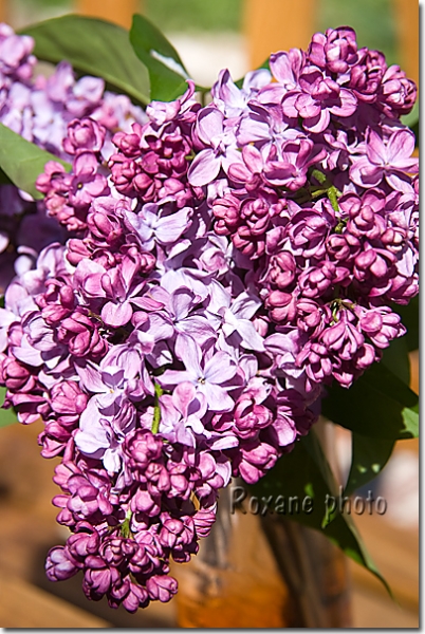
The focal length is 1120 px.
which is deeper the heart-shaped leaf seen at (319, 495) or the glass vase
The glass vase
